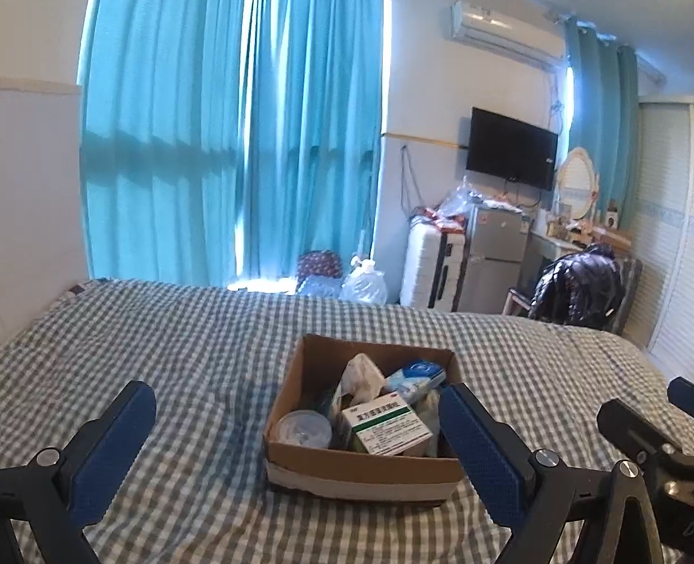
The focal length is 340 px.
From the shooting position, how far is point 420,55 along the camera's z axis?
192.1 centimetres

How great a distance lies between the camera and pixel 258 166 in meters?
2.203

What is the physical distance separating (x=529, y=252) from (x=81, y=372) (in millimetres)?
2462

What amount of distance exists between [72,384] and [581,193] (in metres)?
2.932

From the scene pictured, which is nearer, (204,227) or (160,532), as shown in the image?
(160,532)

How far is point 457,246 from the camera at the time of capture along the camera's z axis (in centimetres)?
192.3

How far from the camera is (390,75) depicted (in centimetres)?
198.2

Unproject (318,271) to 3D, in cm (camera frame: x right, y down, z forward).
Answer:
(-19.5, -7.2, 233.1)

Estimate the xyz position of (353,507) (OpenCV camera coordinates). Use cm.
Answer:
(1.7, 25.8, 33.6)

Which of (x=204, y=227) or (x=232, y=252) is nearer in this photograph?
(x=204, y=227)

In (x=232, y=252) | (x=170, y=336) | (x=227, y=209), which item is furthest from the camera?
(x=232, y=252)

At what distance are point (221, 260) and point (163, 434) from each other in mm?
1674

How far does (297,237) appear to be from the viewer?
2422mm

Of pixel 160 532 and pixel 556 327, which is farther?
pixel 556 327

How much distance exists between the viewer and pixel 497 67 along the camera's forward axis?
1.923m

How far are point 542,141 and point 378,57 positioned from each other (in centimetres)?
128.8

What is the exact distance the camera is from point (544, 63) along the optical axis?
186.4 cm

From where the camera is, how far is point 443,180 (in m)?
2.210

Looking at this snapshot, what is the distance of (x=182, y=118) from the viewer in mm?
1172

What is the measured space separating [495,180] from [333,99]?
4.067 ft

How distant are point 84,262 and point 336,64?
2.071m

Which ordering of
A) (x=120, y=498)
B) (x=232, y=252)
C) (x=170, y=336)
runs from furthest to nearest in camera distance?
1. (x=232, y=252)
2. (x=170, y=336)
3. (x=120, y=498)

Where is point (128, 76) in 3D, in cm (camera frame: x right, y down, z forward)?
(-64.9, -65.5, 76.9)
